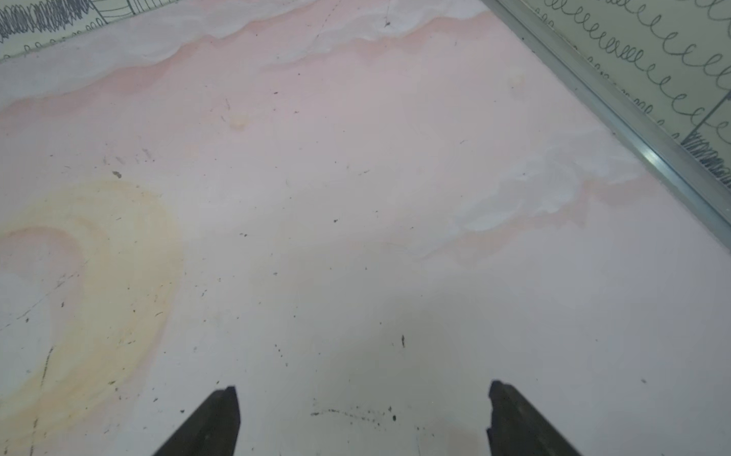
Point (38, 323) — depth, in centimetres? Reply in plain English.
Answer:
From the lens, point (38, 323) is about 19.1 cm away.
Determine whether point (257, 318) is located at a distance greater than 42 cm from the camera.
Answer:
no
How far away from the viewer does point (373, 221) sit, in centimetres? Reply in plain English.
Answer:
The distance from the camera to point (373, 221) comes out to 20.0 cm.
